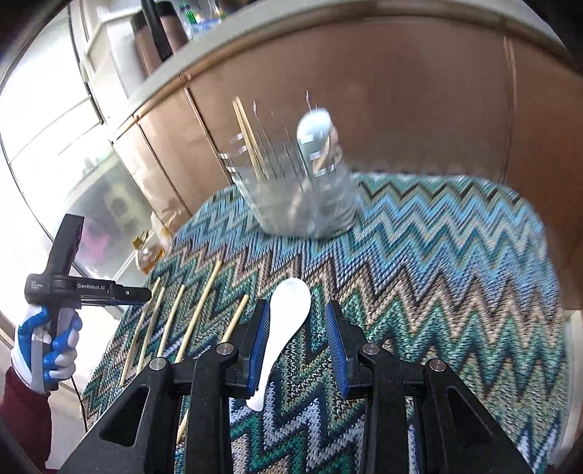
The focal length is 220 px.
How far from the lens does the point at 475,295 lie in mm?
165

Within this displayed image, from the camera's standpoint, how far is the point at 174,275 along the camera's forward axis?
324 millimetres

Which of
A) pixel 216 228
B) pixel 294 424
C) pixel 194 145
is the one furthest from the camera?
pixel 194 145

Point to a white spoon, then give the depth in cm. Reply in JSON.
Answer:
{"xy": [291, 302], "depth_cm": 21.6}

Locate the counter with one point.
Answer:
[267, 31]

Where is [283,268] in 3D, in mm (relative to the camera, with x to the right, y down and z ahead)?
(-16, 23, 267)

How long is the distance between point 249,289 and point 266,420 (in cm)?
15.0

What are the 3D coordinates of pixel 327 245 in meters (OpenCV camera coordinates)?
(0.037, -0.003, 0.271)

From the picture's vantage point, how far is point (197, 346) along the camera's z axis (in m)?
0.221

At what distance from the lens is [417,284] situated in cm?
19.8

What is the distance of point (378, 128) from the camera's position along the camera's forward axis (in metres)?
0.297

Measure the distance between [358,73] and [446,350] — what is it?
0.351m

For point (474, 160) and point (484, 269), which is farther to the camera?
point (474, 160)

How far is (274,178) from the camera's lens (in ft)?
0.781

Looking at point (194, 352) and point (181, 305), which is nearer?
point (194, 352)

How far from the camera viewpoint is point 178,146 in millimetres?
475

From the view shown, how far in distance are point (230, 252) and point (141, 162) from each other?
22.78 inches

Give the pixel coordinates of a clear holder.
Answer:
(291, 193)

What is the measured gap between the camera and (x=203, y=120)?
0.393 m

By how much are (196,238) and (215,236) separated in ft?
0.141
